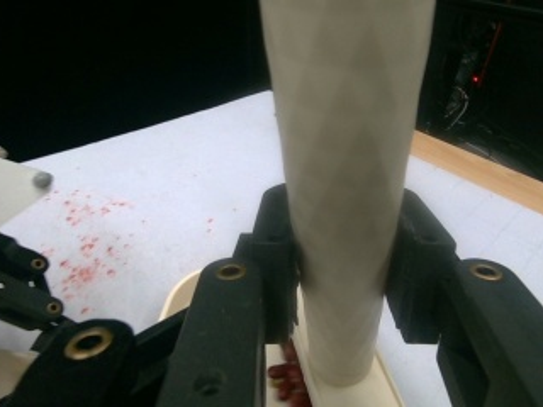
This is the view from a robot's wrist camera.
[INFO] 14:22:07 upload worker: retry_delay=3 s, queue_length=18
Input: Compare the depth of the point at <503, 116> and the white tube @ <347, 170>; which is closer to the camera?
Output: white tube @ <347, 170>
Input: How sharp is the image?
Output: Slightly soft and grainy
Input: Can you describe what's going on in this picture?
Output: A black gripper is holding a pale, tapered cylindrical object with a faint diamond pattern above a white surface. Below it is a cream-coloured container with some dark red pieces inside, and there are small red marks on the white surface to the left. The background is mostly dark, with a strip of wood along the right edge of the surface.
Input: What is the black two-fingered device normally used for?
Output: It is used for gripping and holding objects.
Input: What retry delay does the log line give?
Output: The retry delay is 3 s.
